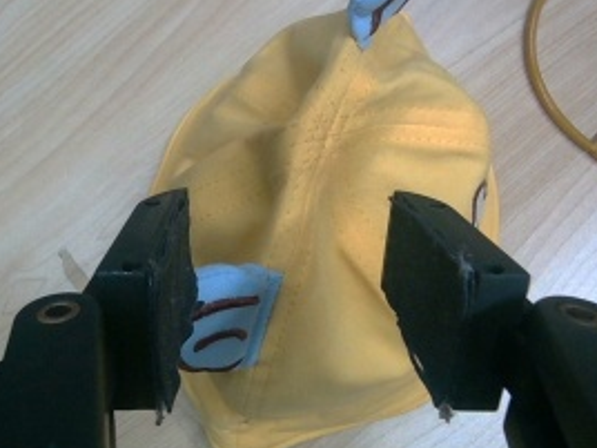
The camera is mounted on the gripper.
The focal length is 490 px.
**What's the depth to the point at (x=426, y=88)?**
6.5 in

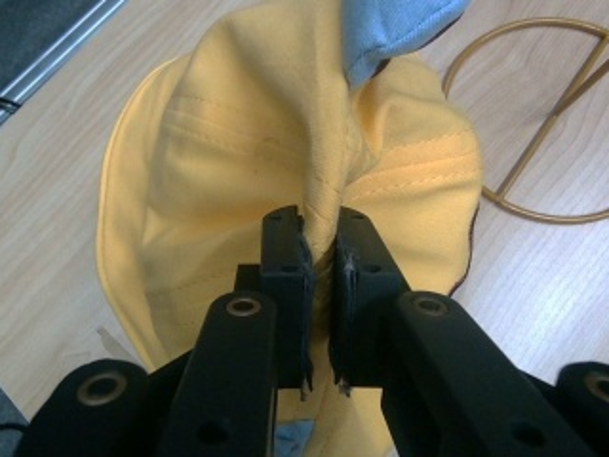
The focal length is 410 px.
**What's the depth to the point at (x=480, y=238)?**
11.7 in

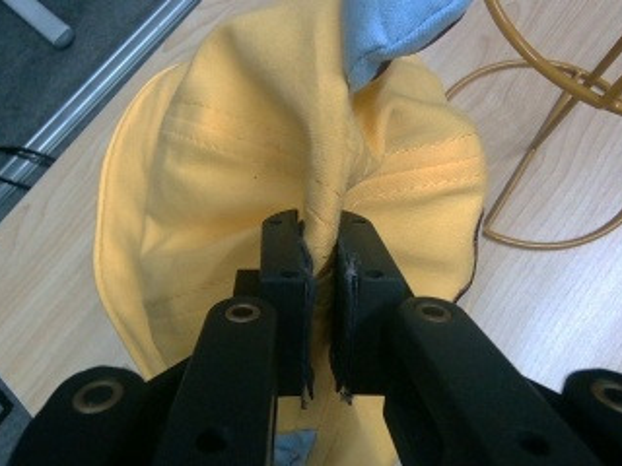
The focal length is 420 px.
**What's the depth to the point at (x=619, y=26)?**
14.4 in

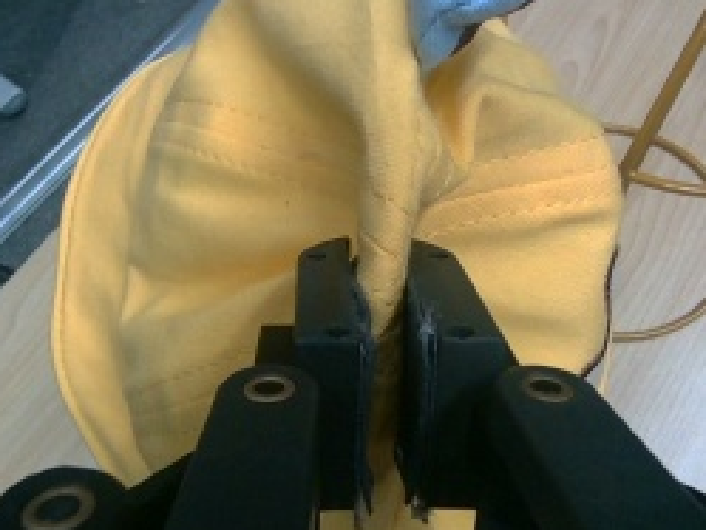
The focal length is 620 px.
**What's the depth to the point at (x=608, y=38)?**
19.1 in

